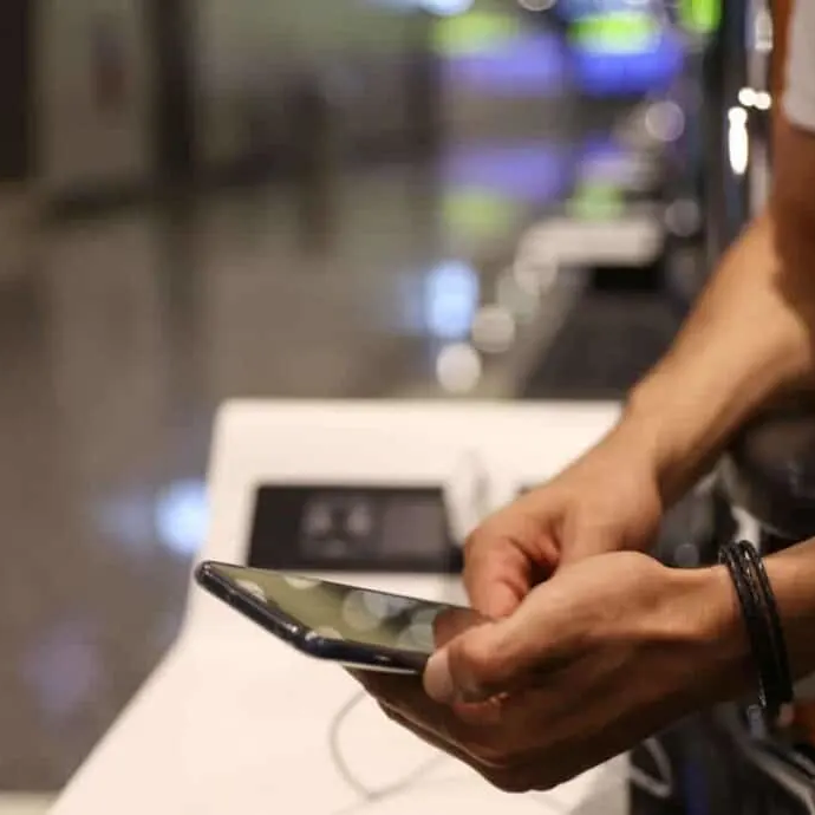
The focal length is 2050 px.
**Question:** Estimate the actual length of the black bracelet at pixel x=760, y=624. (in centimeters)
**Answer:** 7.3 cm

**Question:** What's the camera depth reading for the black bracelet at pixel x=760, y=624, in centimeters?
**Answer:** 83.1 cm

